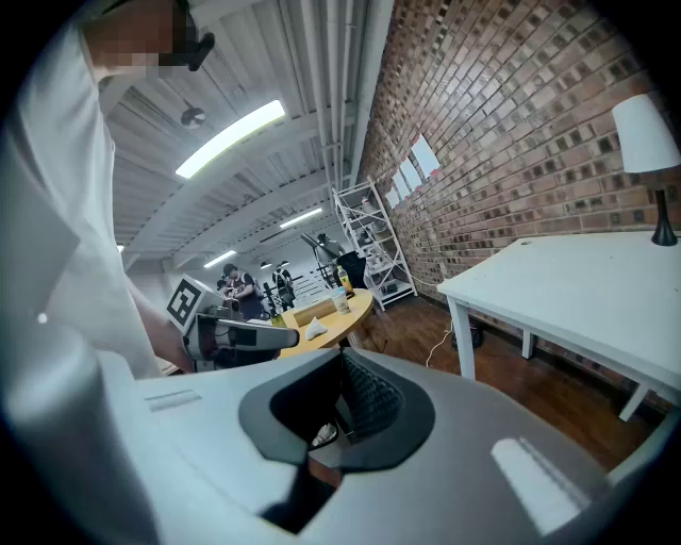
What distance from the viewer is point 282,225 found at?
167.82 inches

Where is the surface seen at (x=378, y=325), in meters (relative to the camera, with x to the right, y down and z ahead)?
(0.476, 0.708, 2.048)

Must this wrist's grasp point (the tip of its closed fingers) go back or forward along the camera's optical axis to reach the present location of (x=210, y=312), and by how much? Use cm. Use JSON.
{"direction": "forward", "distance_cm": 6.3}

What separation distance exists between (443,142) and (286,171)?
300.3 cm

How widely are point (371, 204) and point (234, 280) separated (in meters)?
2.42

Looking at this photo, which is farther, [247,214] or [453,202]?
[247,214]

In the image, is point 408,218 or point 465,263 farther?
point 408,218

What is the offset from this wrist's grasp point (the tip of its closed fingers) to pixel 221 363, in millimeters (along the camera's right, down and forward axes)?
(-148, 65, 55)

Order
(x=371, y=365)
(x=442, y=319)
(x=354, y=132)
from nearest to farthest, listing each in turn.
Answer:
1. (x=371, y=365)
2. (x=442, y=319)
3. (x=354, y=132)

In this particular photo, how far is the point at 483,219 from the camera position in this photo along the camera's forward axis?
78.2 cm

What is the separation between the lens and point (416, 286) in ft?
7.78

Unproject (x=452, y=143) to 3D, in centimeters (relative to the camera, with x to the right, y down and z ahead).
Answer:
(68.3, -79.9, 71.6)

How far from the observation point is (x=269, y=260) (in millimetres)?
4519

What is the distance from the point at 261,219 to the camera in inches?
154.45

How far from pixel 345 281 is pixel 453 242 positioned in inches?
37.53

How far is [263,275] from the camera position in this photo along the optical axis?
4566mm

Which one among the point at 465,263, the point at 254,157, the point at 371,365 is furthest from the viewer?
the point at 254,157

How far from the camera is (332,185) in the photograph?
11.332 ft

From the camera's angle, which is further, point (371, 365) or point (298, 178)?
point (298, 178)

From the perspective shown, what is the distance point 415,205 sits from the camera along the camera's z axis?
1507mm

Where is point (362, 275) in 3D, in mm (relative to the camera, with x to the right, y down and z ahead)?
(281, 45, 2254)

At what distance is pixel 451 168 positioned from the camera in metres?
0.84

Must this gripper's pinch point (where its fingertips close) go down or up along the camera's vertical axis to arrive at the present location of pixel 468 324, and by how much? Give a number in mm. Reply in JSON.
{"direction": "down", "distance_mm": 161}

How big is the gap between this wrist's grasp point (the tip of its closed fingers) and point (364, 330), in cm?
206.6

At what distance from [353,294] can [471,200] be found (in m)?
0.99

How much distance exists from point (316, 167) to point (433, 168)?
9.537 ft

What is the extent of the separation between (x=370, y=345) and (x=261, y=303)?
164.8cm
